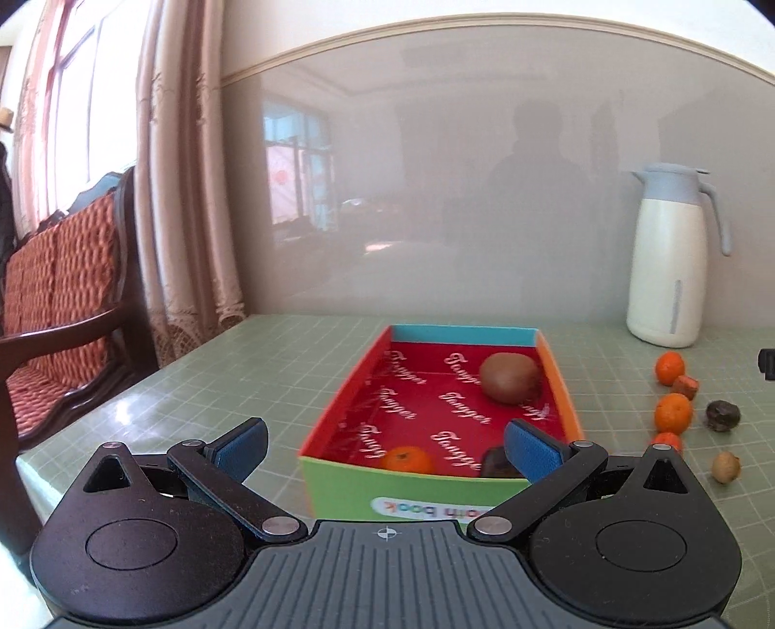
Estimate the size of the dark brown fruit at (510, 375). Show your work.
Real size ≈ 4.9 cm
Edge pixels: (510, 352), (510, 404)
Apparent size = 404 - 352 = 52 px
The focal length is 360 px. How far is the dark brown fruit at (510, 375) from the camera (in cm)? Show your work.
Depth = focal length × real size / apparent size = 360 × 4.9 / 52 = 33.9 cm
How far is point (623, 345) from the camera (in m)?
0.433
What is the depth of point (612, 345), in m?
0.437
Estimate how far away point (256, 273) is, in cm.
71.5
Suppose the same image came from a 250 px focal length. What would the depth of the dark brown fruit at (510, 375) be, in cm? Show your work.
Depth = focal length × real size / apparent size = 250 × 4.9 / 52 = 23.6 cm
